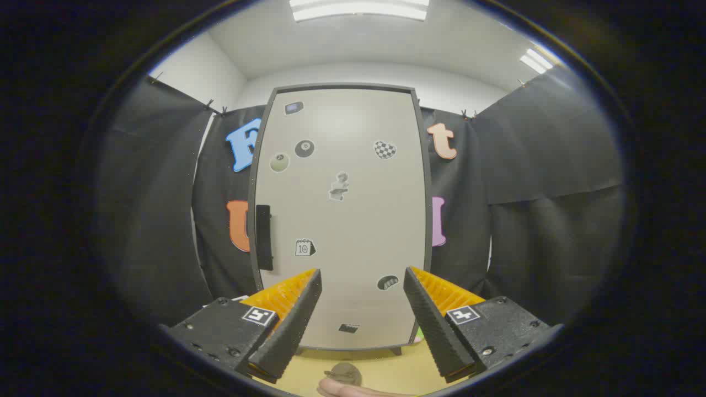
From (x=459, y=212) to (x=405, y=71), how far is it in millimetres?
1571

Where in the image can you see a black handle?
[263, 237]

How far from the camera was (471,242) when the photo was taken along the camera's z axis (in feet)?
2.71

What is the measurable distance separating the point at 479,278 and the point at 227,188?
64.33 inches

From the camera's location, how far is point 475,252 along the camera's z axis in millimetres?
816

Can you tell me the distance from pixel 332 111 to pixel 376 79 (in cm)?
121.2

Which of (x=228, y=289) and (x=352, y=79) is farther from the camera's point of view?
(x=352, y=79)

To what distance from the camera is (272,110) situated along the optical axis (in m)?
0.45

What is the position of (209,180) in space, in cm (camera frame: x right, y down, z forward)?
(-94.1, -14.4, 81.4)

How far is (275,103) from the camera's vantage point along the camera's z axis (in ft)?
1.47

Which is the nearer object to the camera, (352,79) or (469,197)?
(469,197)

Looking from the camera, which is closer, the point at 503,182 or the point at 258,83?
the point at 503,182

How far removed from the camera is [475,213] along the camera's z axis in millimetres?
846

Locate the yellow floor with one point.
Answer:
(386, 366)

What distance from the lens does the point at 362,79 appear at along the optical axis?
120.2 cm

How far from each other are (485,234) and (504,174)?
16.31 inches

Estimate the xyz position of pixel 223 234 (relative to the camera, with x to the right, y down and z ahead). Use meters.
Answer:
(-0.787, 0.225, 0.792)

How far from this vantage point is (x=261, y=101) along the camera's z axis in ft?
3.88

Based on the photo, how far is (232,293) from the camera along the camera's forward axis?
730 millimetres
